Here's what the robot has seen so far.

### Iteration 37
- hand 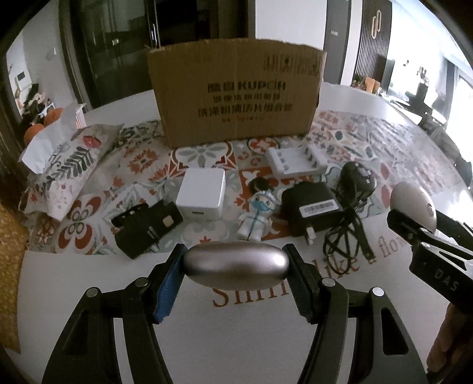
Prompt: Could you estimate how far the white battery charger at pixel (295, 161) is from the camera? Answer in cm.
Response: Estimated at 22.1 cm.

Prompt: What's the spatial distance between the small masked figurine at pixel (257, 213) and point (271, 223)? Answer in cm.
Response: My estimate is 2.5 cm.


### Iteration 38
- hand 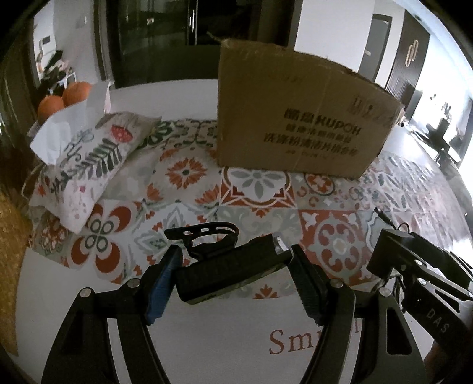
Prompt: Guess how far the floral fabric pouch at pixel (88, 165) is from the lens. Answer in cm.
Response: 15.9 cm or so.

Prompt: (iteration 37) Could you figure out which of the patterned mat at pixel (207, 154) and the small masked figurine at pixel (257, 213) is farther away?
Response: the patterned mat

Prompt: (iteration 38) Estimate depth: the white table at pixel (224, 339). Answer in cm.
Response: 12.0 cm or so.

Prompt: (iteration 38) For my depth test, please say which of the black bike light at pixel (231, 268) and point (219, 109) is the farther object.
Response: The more distant is point (219, 109).

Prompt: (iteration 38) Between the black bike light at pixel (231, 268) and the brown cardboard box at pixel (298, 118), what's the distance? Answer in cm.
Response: Approximately 16.0 cm.

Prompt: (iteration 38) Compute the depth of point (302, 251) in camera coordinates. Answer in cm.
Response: The depth is 9.9 cm.

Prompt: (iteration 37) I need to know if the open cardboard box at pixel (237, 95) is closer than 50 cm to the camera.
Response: yes

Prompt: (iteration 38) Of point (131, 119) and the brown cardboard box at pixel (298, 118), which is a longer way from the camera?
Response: Looks like point (131, 119).

